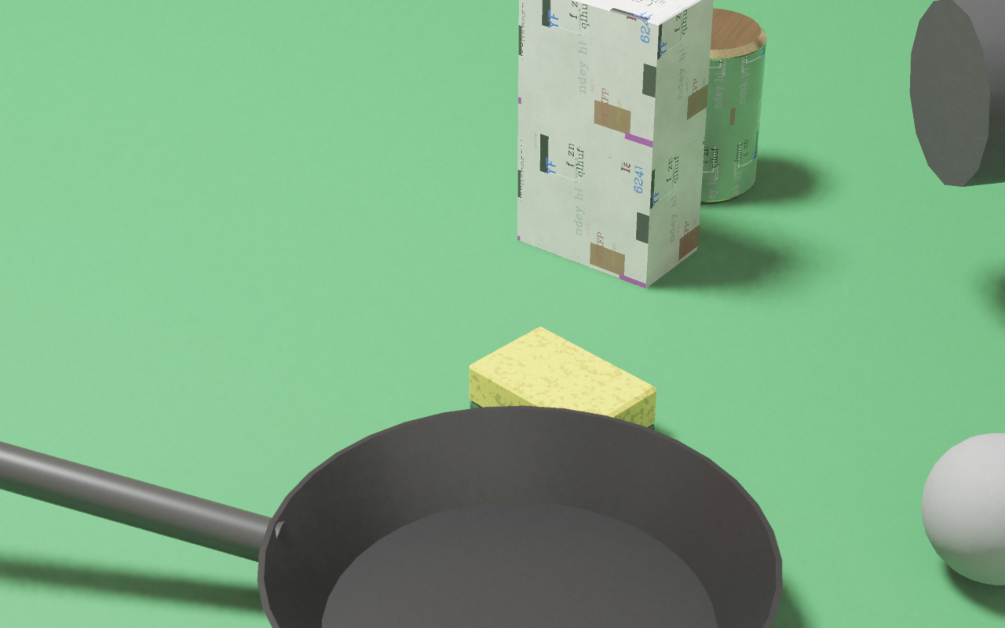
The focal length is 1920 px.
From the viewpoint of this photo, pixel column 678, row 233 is 1.177 meters away.
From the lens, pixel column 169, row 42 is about 1.471 meters away.
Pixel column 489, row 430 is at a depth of 0.980 meters.
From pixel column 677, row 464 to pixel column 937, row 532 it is 0.129 meters.
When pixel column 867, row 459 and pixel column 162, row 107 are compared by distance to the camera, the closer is pixel column 867, row 459.
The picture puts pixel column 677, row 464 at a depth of 0.954 meters.
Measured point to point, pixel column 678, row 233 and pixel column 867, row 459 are 0.219 meters apart.
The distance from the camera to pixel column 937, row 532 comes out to 0.913 meters.
